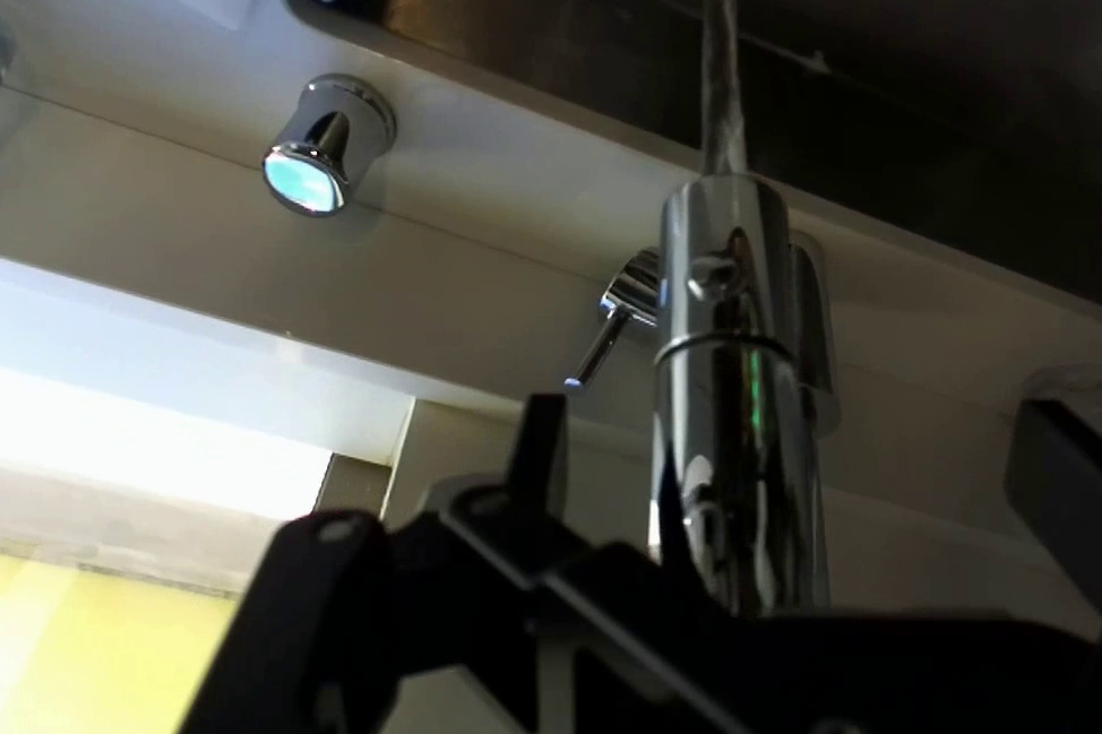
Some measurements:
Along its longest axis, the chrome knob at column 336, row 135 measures 7.1 cm.
